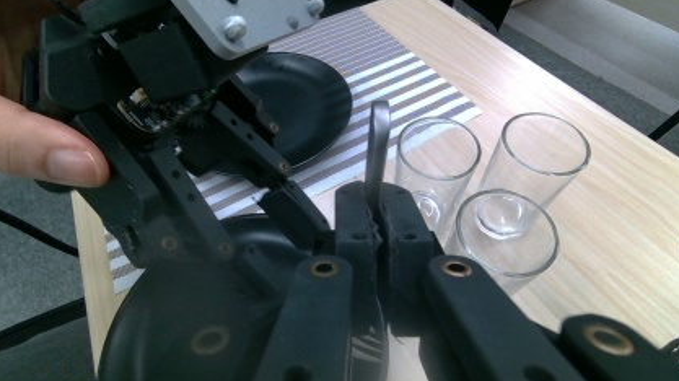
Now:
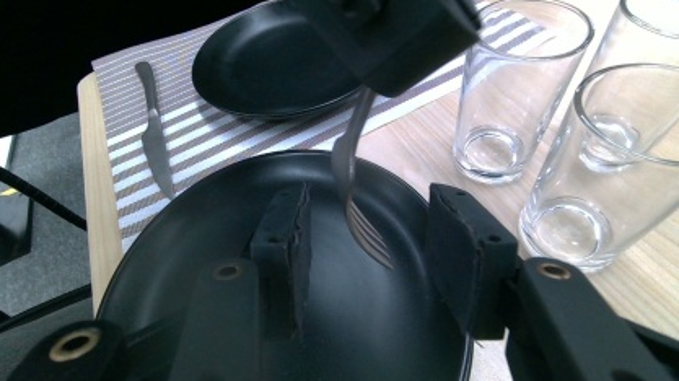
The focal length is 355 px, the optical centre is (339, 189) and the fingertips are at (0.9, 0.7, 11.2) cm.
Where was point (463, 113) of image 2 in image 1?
[401, 178]
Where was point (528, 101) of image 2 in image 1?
[451, 173]
